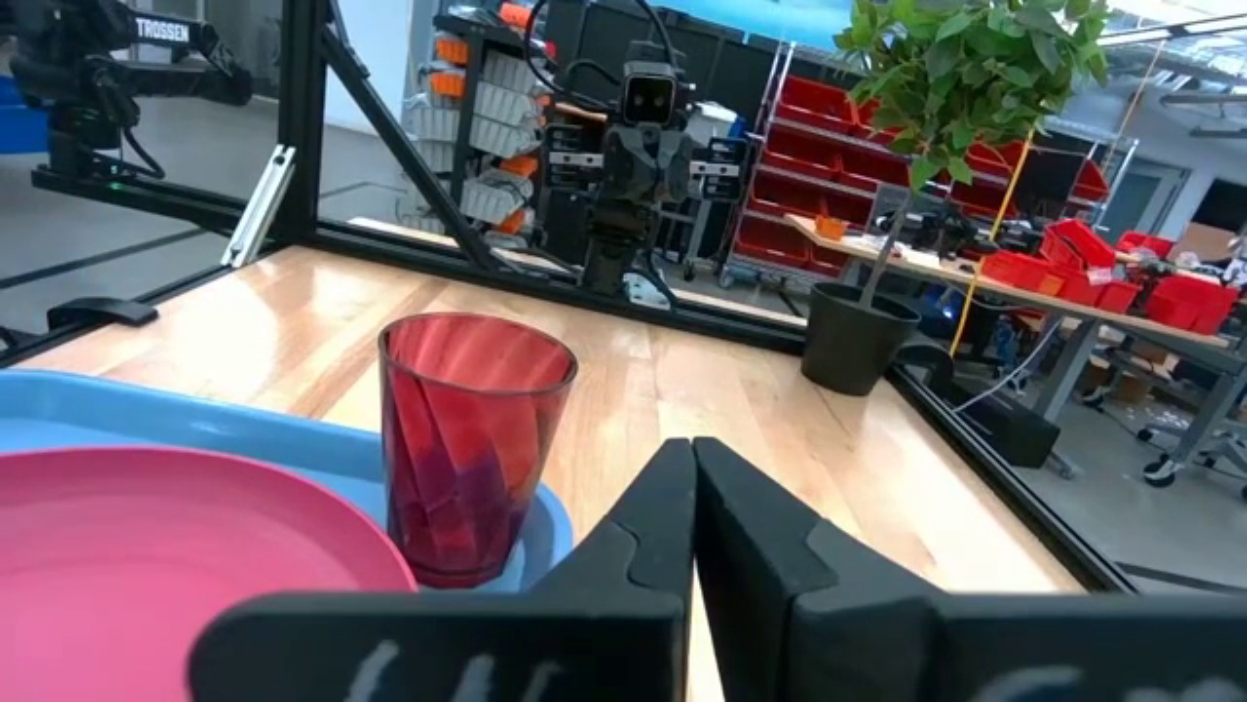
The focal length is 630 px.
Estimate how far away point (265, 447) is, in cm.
35.0
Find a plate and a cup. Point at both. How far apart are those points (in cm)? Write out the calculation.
Plate: pixel (176, 566), depth ~ 26.5 cm
Cup: pixel (474, 447), depth ~ 25.9 cm
Gap across the image ~ 13.8 cm
Depth gap = 26.5 - 25.9 = 0.6 cm
Total distance = sqrt(gap across the image**2 + depth gap**2) = sqrt(13.8**2 + 0.6**2) = 13.8 cm
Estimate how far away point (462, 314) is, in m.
0.311
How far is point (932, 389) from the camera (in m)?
0.754
